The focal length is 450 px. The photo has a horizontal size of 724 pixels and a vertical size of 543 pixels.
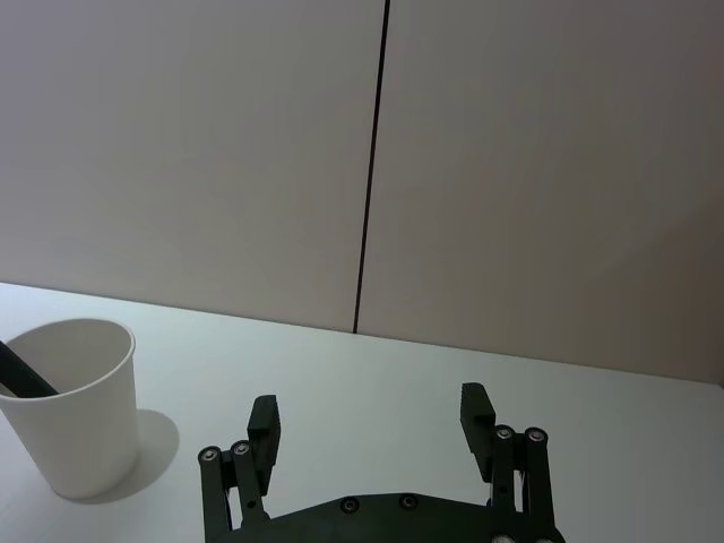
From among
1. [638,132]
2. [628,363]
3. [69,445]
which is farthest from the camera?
[628,363]

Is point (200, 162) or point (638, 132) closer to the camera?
point (638, 132)

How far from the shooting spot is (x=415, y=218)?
0.453m

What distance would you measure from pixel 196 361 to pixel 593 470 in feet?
1.318

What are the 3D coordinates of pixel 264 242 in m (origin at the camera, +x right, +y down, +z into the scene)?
(-0.105, -0.032, 0.493)

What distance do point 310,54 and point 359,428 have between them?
1.126 feet

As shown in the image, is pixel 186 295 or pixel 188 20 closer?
pixel 188 20

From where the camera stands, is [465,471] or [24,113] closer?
[465,471]

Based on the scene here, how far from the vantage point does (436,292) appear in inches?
19.40

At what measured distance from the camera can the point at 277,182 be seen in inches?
17.94

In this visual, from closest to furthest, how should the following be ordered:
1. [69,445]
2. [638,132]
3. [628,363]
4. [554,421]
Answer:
[69,445] → [638,132] → [554,421] → [628,363]

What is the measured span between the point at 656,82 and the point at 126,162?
503 mm

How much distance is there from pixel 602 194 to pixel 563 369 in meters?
0.210

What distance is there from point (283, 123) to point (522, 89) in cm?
21.7

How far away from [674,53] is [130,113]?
19.16 inches

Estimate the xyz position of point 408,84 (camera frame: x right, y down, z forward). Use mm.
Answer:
(44, -166, 391)

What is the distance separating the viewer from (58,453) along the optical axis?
29.6 cm

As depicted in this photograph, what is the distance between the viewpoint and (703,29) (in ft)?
1.114

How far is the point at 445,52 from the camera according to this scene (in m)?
0.375

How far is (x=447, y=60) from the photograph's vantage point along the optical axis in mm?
377

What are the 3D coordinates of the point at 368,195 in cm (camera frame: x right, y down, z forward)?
(0.9, -7.8, 45.1)

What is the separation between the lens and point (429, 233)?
45.9 cm

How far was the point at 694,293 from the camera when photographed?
0.447 meters
